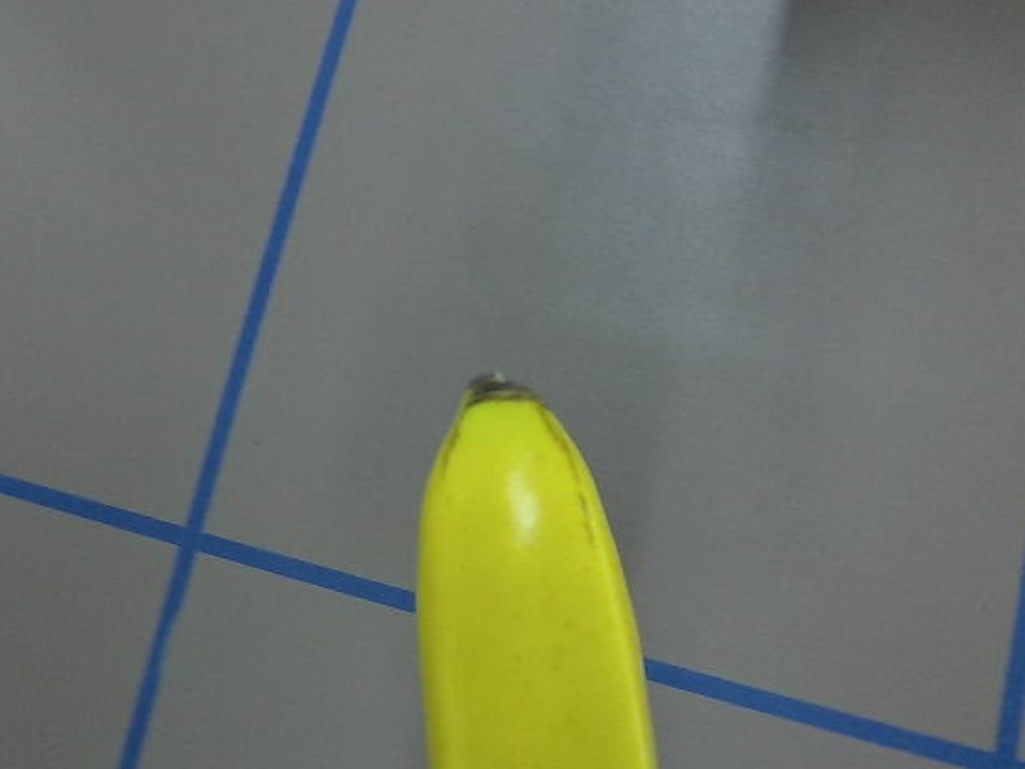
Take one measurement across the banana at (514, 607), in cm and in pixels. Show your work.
True size ~ 3.4 cm
Opposite edges: (419, 617), (628, 596)
Size in pixels = sqrt((628 - 419)**2 + (617 - 596)**2) = 210 px
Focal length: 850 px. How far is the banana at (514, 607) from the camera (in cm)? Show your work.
Depth = focal length * true size / size in pixels = 850 * 3.4 / 210 = 13.8 cm
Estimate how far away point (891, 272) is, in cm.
42.4
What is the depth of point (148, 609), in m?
0.445
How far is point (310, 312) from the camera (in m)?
0.458
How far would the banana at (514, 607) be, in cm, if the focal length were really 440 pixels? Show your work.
Depth = focal length * true size / size in pixels = 440 * 3.4 / 210 = 7.1 cm
